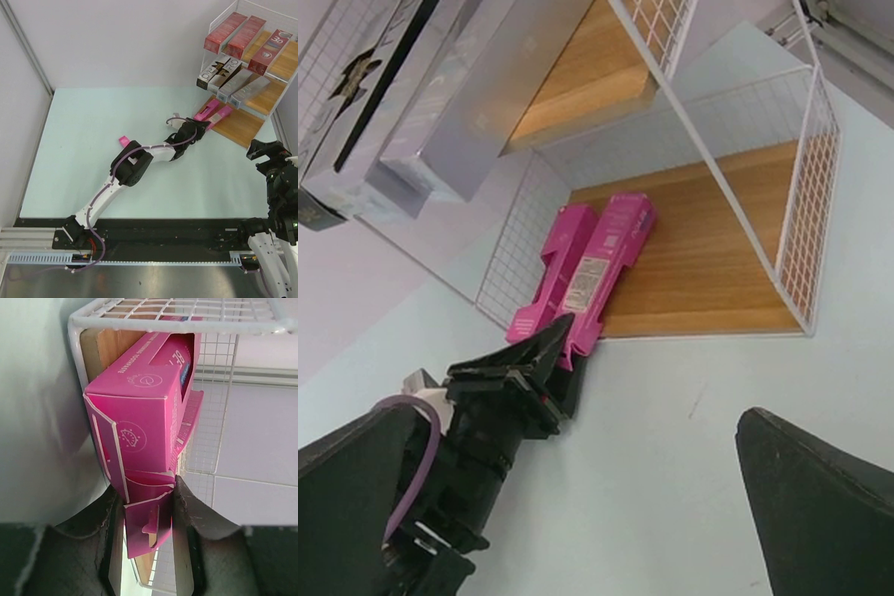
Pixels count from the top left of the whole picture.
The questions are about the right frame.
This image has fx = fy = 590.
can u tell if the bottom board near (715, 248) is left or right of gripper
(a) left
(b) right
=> b
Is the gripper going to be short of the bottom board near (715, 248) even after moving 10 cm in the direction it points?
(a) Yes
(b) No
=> a
